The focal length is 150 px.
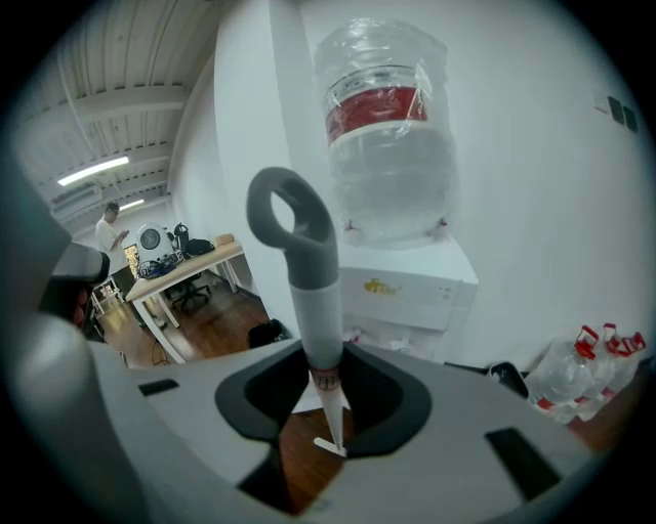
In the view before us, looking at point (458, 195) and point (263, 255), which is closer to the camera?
point (458, 195)

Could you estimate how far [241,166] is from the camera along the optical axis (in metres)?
0.588

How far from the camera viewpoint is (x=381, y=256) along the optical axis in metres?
0.274

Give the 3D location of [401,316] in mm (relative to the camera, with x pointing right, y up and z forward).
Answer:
(127, -98, 247)

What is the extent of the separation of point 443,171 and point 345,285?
0.848 feet

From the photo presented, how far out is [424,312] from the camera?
0.222m

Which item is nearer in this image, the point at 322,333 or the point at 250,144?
the point at 322,333

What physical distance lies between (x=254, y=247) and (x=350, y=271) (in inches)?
26.29

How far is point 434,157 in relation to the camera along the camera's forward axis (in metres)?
0.184

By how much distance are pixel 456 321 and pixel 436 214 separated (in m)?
0.190

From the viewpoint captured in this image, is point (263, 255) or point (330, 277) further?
point (263, 255)

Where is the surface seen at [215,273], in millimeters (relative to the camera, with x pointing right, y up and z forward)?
(-2243, -263, 2676)

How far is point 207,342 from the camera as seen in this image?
4.392ft

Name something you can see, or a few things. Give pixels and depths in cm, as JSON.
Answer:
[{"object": "broom", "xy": [314, 308], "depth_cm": 7.5}]

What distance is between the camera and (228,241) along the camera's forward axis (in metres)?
1.458

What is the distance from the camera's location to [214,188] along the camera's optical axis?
1.413m

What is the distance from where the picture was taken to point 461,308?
0.190 metres

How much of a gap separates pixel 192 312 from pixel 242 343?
132.3 centimetres
